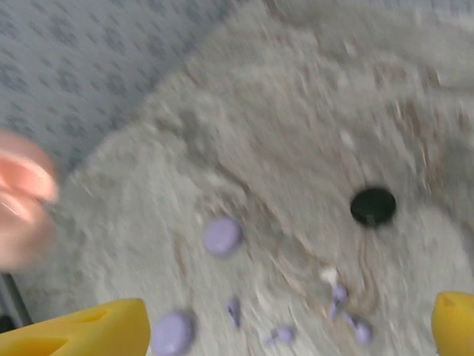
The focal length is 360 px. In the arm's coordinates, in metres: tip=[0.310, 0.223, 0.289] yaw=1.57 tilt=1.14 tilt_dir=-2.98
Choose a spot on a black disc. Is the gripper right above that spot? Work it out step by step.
Black disc: at (372, 206)
Spot straight below the gripper: below the image
Gap right in the image ≈ 0.009 m
Gap up in the image ≈ 0.176 m
Image right, in the arm's axes = (cos(yaw), sin(yaw)) = (cos(1.57), sin(1.57)) = (0.001, 1.000)
Image up, in the arm's axes = (-sin(yaw), cos(yaw)) = (-1.000, 0.001)
Move = gap right × image right + gap up × image up = 0.009 × (0.001, 1.000) + 0.176 × (-1.000, 0.001) = (-0.176, 0.009) m
Target = tip + move = (0.310, 0.223) + (-0.176, 0.009) = (0.134, 0.232) m
Length of the move = √((-0.176)² + 0.009²) = 0.176 m
Lined up (within 0.02 m)? 0.176 ≥ 0.02, so no
